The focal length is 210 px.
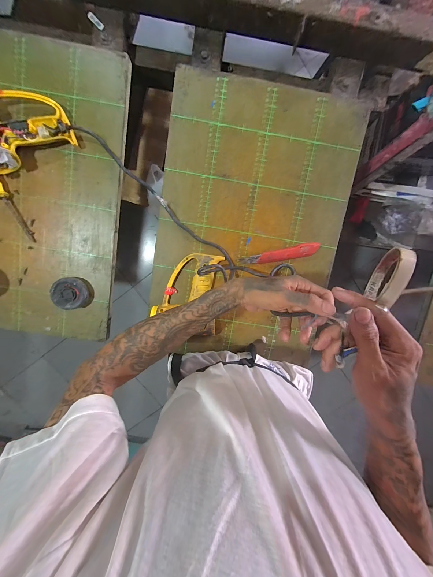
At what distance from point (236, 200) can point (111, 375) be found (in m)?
0.40

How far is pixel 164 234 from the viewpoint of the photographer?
46.9cm

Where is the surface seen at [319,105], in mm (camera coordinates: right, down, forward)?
(209, -372, 437)

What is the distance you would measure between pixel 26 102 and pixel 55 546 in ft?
2.23

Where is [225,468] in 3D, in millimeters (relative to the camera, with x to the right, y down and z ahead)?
(9, 168, 200)

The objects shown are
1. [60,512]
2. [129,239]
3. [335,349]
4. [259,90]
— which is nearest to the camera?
[60,512]

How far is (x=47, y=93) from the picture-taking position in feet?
1.40

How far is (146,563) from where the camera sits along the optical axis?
149mm

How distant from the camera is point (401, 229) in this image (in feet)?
3.62

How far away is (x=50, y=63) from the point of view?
416 millimetres

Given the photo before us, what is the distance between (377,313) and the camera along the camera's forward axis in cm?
22.2

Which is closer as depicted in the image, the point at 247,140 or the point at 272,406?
the point at 272,406

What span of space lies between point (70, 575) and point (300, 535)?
0.532 ft

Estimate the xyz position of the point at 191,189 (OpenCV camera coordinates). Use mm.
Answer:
(-54, -212, 462)

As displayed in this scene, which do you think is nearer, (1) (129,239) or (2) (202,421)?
(2) (202,421)

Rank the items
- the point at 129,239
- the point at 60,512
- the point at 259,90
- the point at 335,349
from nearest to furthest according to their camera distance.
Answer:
the point at 60,512 → the point at 335,349 → the point at 259,90 → the point at 129,239

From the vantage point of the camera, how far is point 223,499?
176 mm

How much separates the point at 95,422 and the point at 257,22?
0.72 meters

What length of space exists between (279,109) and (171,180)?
10.29 inches

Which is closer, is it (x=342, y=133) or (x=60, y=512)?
(x=60, y=512)

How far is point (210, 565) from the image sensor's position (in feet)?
0.47

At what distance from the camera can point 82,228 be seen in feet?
1.53

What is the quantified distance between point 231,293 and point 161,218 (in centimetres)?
25.5
